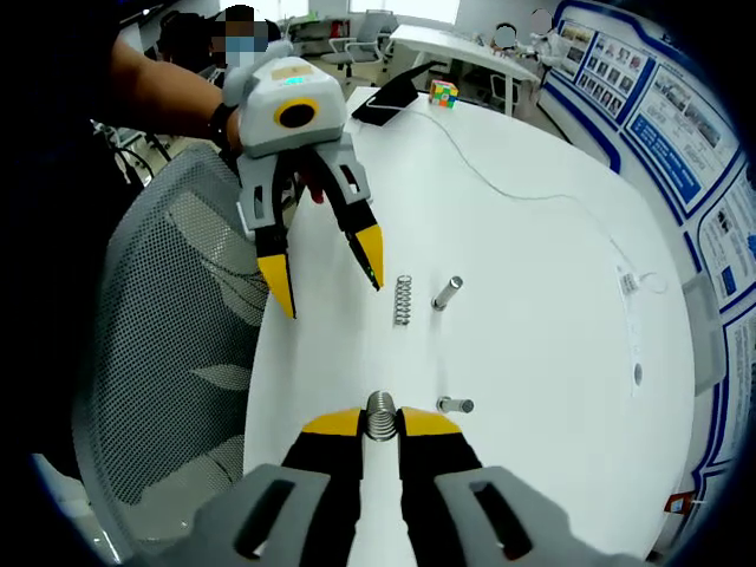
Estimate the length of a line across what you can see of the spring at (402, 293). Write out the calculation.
Real size ≈ 5.3 cm
Opposite edges: (401, 324), (403, 275)
Size in pixels = √((403 - 401)² + (324 - 275)²) = 49 px
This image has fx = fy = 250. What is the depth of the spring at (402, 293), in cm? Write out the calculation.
Depth = focal length × real size / size in pixels = 250 × 5.3 / 49 = 27.0 cm
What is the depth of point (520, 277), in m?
0.291
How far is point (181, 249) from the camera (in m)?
0.179
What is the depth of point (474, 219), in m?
0.322
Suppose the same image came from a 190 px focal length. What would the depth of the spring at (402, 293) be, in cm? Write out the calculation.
Depth = focal length × real size / size in pixels = 190 × 5.3 / 49 = 20.6 cm
